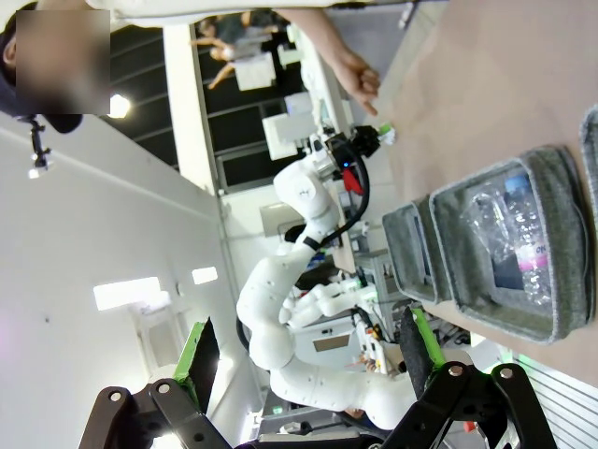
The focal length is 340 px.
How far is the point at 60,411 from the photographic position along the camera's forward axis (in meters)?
1.335

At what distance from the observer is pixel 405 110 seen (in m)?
0.769

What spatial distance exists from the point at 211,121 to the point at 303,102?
2222mm

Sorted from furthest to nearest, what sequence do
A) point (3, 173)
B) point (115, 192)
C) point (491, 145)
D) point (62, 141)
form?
1. point (115, 192)
2. point (62, 141)
3. point (3, 173)
4. point (491, 145)

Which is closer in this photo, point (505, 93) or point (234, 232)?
point (505, 93)

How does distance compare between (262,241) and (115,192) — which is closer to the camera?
(115,192)

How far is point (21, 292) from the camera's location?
134.7 centimetres

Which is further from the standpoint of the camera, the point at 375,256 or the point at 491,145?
the point at 375,256

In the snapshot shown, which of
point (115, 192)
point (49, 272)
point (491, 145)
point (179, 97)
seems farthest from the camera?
point (179, 97)

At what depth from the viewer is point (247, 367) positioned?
5.142m

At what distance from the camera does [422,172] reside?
768mm

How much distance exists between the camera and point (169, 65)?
17.628ft

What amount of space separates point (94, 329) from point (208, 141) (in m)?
4.564

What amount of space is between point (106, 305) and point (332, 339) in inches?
74.34

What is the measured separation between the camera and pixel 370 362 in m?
2.539

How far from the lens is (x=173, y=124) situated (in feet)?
17.961

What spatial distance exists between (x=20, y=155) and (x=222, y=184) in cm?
455.3

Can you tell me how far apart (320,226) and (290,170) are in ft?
0.574

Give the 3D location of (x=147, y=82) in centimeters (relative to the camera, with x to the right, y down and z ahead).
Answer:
(-264.0, -271.2, 530.7)

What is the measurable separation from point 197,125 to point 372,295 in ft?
14.825

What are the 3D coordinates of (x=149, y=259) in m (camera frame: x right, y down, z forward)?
(-1.364, 0.231, 3.000)

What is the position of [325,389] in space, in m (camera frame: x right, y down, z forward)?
(0.072, 0.366, 0.753)

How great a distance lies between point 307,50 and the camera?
6.005 feet
